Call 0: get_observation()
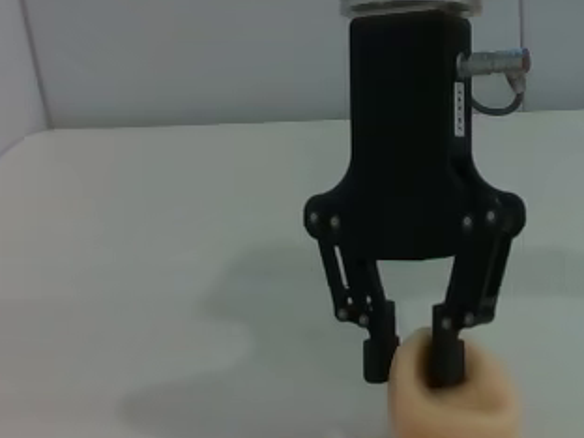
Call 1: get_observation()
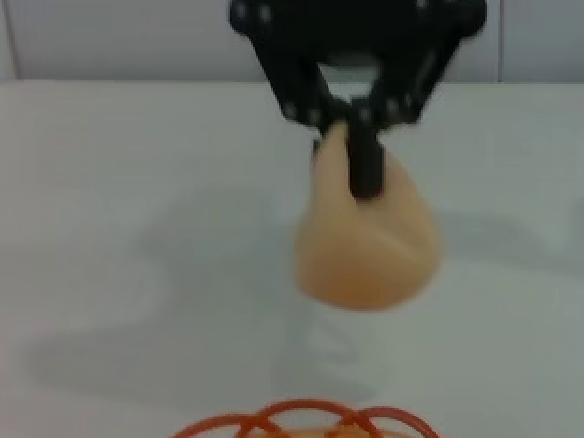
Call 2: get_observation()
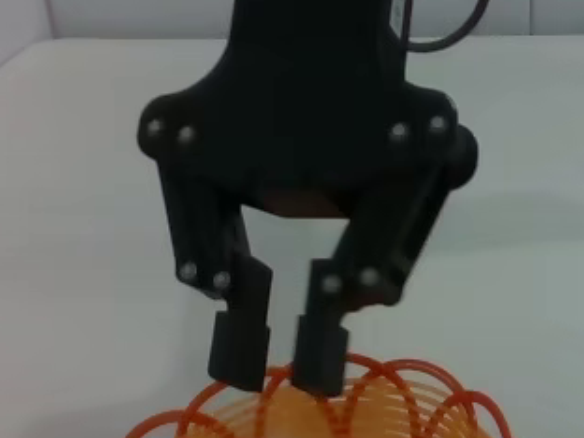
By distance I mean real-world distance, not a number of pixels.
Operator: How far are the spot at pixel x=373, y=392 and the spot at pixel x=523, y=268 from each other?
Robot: A string stretched from the spot at pixel x=373, y=392 to the spot at pixel x=523, y=268 would measure 6.8 inches.
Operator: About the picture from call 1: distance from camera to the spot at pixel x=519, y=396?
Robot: The scene depth at the spot at pixel x=519, y=396 is 18.6 inches.
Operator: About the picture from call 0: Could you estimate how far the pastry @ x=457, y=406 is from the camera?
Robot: The pastry @ x=457, y=406 has a depth from the camera of 16.7 inches.
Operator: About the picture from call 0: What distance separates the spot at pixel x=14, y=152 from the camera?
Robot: From the lens, the spot at pixel x=14, y=152 is about 35.3 inches away.
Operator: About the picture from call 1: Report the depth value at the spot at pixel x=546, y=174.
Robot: The spot at pixel x=546, y=174 has a depth from the camera of 27.6 inches.
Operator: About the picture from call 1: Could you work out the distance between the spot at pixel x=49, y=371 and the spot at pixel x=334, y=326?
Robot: The vector from the spot at pixel x=49, y=371 to the spot at pixel x=334, y=326 has a length of 5.1 inches.
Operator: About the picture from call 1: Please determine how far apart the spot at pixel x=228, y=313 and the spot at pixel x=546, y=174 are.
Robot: The vector from the spot at pixel x=228, y=313 to the spot at pixel x=546, y=174 has a length of 9.8 inches.
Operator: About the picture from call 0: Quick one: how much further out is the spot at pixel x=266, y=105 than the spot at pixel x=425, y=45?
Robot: The spot at pixel x=266, y=105 is more remote from the camera than the spot at pixel x=425, y=45 by 19.4 inches.
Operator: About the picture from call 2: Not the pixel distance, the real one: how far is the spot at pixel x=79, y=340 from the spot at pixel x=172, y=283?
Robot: distance from the spot at pixel x=79, y=340 to the spot at pixel x=172, y=283 is roughly 2.3 inches
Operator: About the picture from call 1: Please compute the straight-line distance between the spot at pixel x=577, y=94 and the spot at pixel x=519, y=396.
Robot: distance from the spot at pixel x=577, y=94 to the spot at pixel x=519, y=396 is roughly 16.6 inches
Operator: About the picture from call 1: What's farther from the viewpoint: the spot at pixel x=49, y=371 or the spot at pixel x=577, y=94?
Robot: Comparing the spot at pixel x=577, y=94 and the spot at pixel x=49, y=371, the more distant object is the spot at pixel x=577, y=94.
